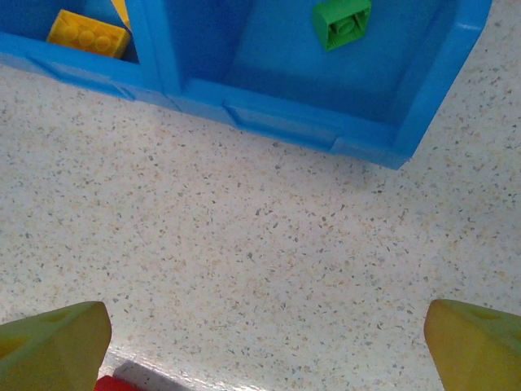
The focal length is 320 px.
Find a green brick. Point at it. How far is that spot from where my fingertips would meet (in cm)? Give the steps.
Where the fingertips would meet: pixel (266, 317), depth: about 9.3 cm
Green brick: pixel (342, 20), depth: about 22.1 cm
Ahead = object depth - fingertip depth = 22.1 - 9.3 = 12.8 cm
Right of the fingertips: about 5.5 cm
Down from the fingertips: about -15.9 cm
Total distance = sqrt(ahead^2 + right^2 + down^2) = sqrt(12.8^2 + 5.5^2 + (-15.9)^2) = 21.1 cm
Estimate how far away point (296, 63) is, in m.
0.24
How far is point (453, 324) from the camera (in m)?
0.08
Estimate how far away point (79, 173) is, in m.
0.26
